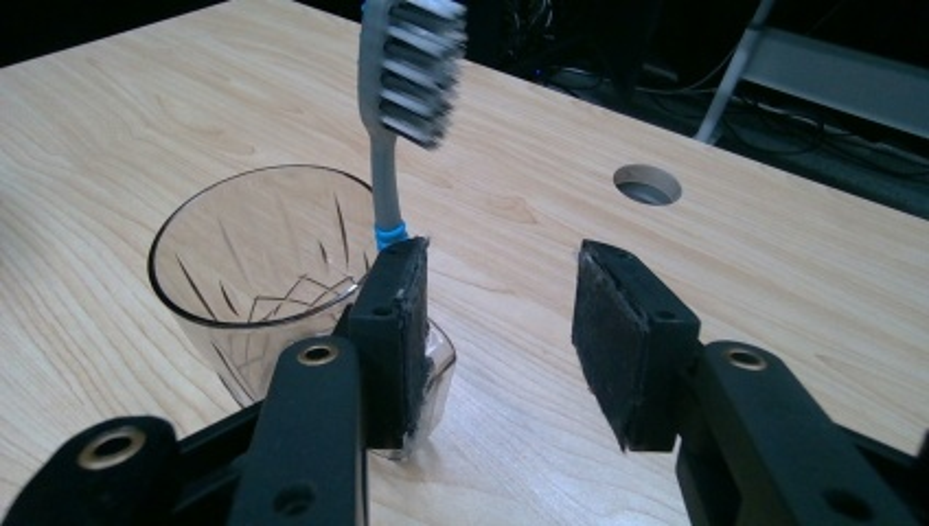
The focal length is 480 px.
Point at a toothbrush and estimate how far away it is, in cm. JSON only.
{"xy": [410, 27], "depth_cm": 8.7}
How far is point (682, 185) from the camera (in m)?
0.355
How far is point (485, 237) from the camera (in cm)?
30.8
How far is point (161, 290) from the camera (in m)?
0.142
